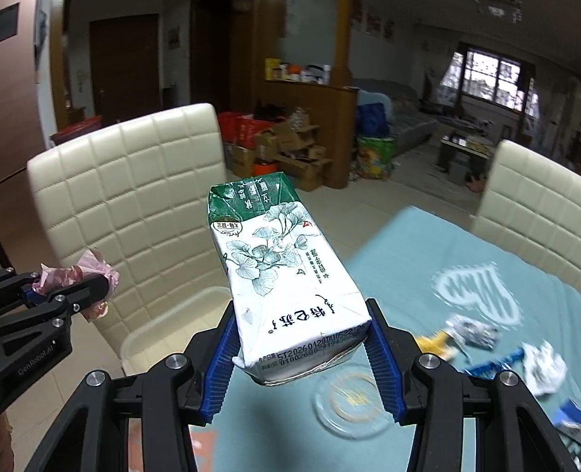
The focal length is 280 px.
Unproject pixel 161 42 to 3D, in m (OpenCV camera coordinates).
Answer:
(-1.885, -2.785, 3.041)

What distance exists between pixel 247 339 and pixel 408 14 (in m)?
5.952

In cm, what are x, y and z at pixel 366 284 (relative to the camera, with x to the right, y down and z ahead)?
(10.7, 6.9, 38.3)

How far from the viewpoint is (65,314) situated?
0.384 feet

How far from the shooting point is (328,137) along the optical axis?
2.185 metres

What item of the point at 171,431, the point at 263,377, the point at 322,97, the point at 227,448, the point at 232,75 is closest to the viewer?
the point at 171,431

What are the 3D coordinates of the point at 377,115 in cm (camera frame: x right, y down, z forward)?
(82.8, -117.1, 245.8)

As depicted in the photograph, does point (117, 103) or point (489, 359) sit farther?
point (117, 103)

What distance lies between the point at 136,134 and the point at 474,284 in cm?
63.6

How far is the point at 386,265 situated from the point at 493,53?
5.978 metres

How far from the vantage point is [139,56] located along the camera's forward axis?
114.76 inches

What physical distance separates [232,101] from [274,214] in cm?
283.2

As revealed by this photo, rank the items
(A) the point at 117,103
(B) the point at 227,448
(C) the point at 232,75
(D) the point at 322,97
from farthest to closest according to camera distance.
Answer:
(A) the point at 117,103 → (C) the point at 232,75 → (D) the point at 322,97 → (B) the point at 227,448

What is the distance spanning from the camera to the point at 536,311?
1.039 feet

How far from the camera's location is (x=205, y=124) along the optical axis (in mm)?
509

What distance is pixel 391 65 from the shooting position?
3973 mm

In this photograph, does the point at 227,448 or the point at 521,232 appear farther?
the point at 521,232

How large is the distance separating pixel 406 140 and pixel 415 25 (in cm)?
327.2

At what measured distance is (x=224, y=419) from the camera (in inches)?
8.85

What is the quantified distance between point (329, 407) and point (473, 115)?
6.048 metres

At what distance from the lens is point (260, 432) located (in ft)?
0.709

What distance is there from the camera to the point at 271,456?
19.6cm

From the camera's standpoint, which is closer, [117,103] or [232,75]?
[232,75]
